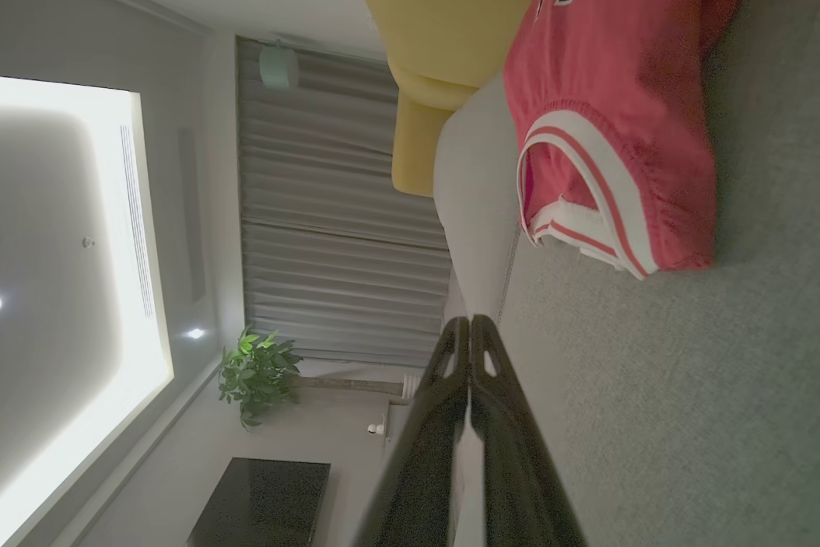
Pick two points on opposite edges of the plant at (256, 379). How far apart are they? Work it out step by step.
Physical size ≈ 76.9 cm
Edge pixels: (247, 429), (265, 339)
Apparent size = √((265 - 247)² + (429 - 339)²) = 92 px
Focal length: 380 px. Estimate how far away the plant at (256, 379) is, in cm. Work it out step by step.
Depth = focal length × physical size / apparent size = 380 × 76.9 / 92 = 317.6 cm
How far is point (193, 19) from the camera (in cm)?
273.5
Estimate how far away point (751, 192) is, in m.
0.14
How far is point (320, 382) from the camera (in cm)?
367.7
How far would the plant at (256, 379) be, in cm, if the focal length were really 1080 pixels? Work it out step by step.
Depth = focal length × physical size / apparent size = 1080 × 76.9 / 92 = 902.7 cm
